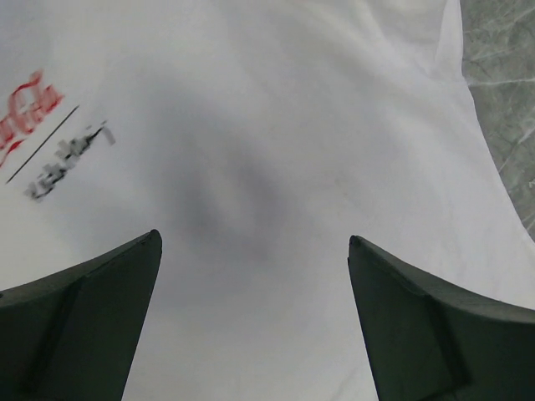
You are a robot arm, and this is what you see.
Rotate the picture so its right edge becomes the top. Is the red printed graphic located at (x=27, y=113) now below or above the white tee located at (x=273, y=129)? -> below
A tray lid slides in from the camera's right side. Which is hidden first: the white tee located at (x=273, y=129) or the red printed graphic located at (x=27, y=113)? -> the white tee
